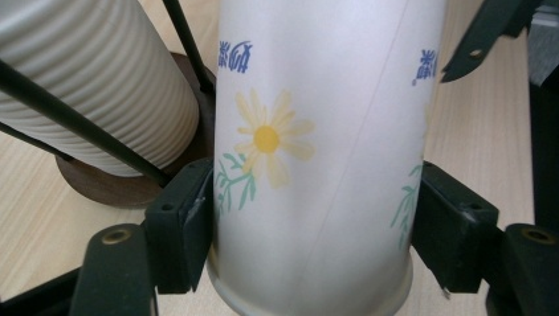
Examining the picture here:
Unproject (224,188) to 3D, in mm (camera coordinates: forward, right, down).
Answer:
(64, -12, 7)

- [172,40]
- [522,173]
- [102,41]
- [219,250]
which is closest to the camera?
[219,250]

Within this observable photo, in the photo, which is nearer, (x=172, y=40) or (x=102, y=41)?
(x=102, y=41)

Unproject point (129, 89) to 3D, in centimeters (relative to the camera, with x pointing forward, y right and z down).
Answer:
(11.2, -5.9, -2.7)

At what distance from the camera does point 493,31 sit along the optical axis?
0.085m

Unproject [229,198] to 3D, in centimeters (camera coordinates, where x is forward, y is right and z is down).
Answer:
(6.2, -1.1, 0.9)

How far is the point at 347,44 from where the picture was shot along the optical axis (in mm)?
47

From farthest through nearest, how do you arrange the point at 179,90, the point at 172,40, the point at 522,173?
the point at 172,40 → the point at 522,173 → the point at 179,90

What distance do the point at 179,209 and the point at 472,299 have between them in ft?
0.524

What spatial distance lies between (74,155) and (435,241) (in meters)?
0.153

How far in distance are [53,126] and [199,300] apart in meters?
0.106

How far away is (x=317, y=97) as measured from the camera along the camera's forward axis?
50mm

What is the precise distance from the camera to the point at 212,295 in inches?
5.95

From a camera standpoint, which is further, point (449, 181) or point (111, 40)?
point (111, 40)

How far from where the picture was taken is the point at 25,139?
0.472ft

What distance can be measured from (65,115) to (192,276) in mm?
64

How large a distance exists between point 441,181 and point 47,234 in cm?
20.1

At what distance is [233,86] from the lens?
57 mm

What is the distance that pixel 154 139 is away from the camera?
14.0 cm

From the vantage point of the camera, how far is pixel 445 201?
0.209 feet

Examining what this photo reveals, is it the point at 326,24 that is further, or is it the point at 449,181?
the point at 449,181

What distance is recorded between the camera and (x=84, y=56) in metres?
0.090

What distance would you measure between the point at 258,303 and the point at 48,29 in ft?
0.297
